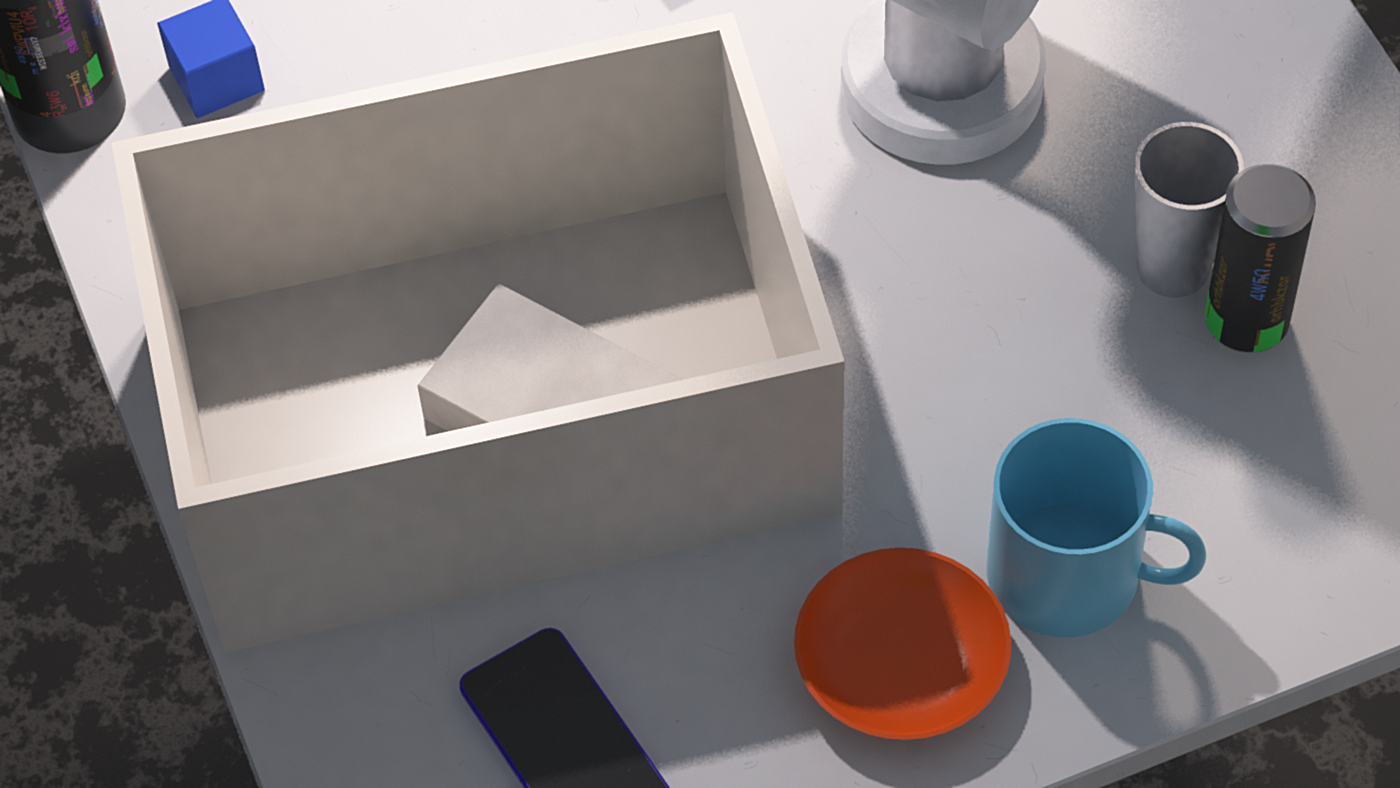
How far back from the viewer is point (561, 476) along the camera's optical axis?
188.5 centimetres

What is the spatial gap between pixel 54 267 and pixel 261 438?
125.4cm

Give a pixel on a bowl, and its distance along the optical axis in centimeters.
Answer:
(902, 643), 194.5 centimeters

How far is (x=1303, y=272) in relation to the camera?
2082 mm

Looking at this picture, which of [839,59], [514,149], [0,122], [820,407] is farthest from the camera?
[0,122]

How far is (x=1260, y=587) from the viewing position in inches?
77.25

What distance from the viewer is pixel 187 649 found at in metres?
2.996

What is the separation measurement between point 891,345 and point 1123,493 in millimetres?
197

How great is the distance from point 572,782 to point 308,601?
0.623 feet

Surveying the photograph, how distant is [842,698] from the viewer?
1.921 m

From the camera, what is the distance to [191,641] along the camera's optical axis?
9.842 feet

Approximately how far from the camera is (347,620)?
196.2cm

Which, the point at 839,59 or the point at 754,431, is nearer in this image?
the point at 754,431

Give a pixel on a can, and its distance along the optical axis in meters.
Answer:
(1259, 257), 1.960 meters

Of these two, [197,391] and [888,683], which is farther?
[197,391]

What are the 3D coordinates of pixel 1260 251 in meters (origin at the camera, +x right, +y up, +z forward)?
(0.333, 0.085, 1.954)

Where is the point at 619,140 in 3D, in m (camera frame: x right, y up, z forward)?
(-0.050, 0.158, 2.052)

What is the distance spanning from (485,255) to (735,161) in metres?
0.179

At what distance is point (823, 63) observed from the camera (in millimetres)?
2183
